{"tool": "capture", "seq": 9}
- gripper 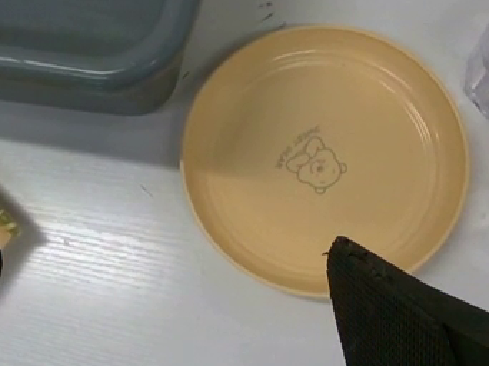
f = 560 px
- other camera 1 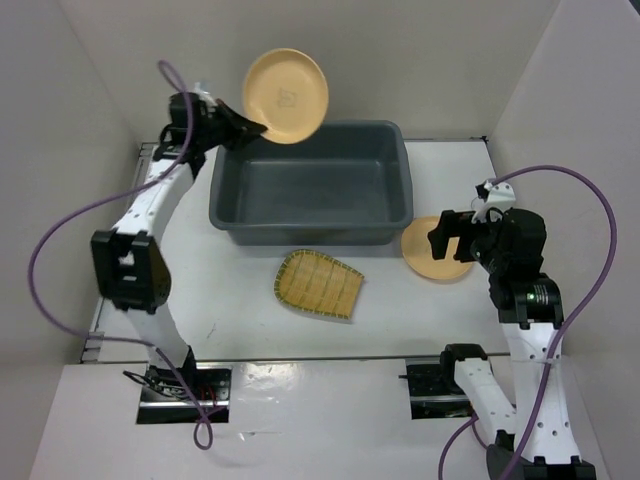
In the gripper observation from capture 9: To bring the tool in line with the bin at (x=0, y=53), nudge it left.
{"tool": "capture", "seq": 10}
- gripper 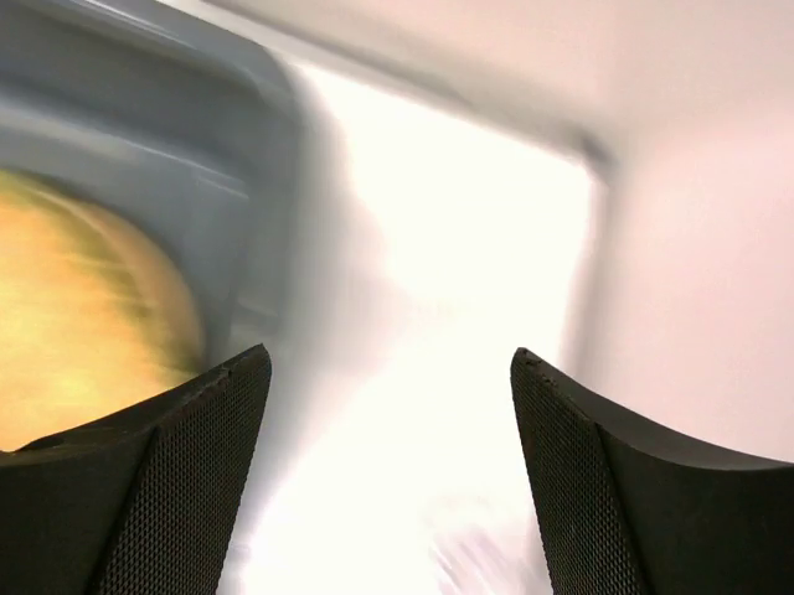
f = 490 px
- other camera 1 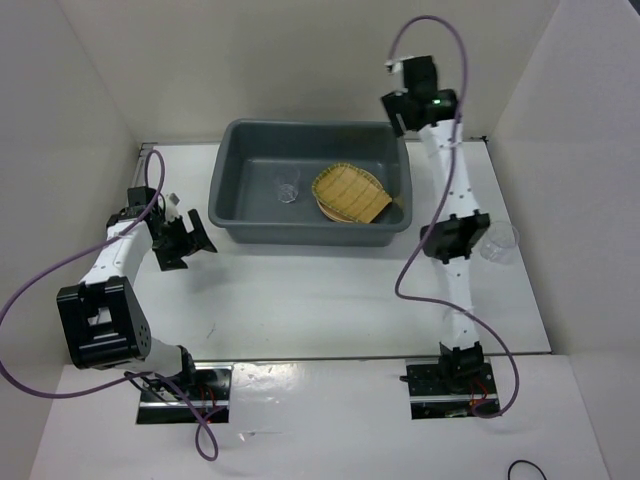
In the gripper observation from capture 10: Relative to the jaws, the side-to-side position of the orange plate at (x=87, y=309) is 20.2cm to the left.
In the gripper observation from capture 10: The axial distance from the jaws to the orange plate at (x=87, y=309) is 11.0cm.
